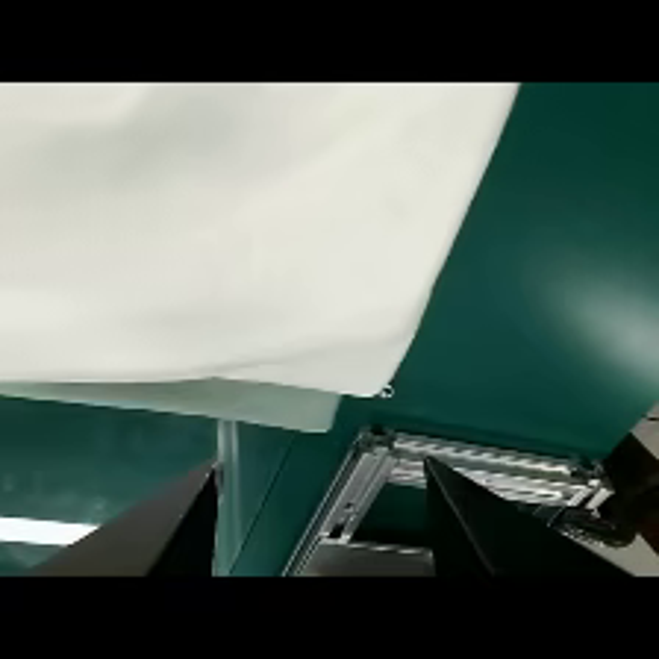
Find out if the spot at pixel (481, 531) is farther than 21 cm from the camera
no
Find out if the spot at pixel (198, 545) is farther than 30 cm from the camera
no
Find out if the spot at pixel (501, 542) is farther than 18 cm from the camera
no
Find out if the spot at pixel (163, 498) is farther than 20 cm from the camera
no
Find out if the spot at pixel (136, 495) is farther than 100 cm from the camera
no
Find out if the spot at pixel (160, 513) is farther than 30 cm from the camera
no
